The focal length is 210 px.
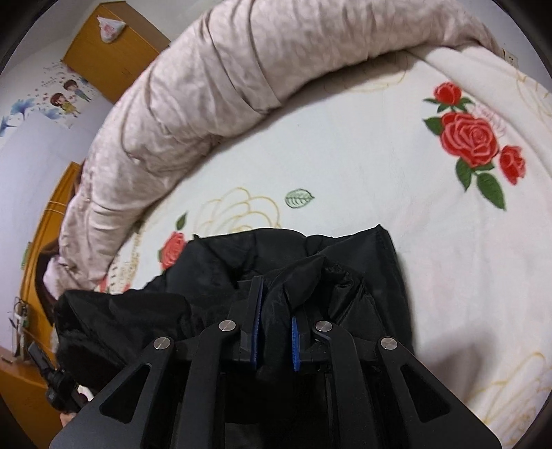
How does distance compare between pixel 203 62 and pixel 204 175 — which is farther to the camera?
pixel 204 175

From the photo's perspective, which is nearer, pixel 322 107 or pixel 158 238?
pixel 322 107

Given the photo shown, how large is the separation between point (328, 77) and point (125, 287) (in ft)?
2.27

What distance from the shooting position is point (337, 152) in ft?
0.85

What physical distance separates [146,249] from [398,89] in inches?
23.90

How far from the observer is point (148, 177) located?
17.21 inches

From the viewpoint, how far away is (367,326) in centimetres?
9.4

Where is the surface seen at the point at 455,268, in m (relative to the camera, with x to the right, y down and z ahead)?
(0.158, 0.032, 0.133)

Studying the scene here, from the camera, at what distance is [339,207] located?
22.7 centimetres

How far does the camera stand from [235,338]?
0.07m

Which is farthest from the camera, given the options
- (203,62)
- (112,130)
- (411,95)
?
(112,130)

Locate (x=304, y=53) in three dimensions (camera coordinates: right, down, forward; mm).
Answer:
(48, -285, 248)

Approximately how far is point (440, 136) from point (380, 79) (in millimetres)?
167

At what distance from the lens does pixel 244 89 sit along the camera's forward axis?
1.010ft

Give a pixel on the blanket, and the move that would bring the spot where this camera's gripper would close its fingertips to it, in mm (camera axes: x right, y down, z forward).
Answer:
(362, 165), offset (104, -115, 101)

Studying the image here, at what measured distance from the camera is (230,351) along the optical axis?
0.208 feet

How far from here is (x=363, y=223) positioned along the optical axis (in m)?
0.20

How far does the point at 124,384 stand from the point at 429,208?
9.73 inches
